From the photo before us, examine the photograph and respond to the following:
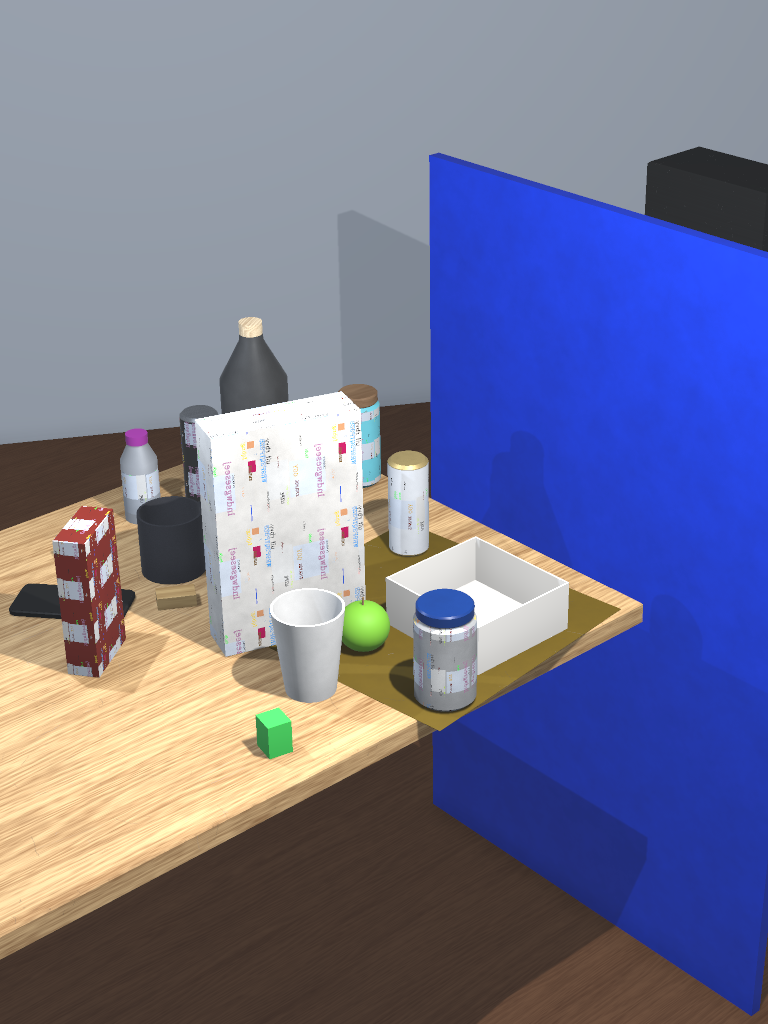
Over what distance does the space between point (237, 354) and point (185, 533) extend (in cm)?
23.8

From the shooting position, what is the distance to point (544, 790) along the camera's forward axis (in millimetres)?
3043

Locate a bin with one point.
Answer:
(491, 594)

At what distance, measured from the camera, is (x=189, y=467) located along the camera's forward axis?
8.098 ft

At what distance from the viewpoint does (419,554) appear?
2.353 m

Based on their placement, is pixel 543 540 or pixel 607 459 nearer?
pixel 607 459

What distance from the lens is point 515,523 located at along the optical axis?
287.2 cm

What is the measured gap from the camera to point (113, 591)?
2.126 metres

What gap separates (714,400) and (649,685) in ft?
1.690

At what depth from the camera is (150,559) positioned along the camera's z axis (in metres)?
2.292

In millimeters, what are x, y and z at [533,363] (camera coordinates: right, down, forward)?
(228, -226, 2717)

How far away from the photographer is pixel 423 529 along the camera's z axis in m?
2.339

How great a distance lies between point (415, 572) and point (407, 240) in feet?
8.588

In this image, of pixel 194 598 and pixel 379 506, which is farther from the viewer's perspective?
pixel 379 506

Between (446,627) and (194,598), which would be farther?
(194,598)

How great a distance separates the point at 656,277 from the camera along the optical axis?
8.093 feet

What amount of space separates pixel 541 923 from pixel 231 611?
1.162 metres

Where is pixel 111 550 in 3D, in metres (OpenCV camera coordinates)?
(-0.322, 0.045, 2.107)

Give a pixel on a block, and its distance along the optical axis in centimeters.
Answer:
(176, 597), 223.9 centimeters
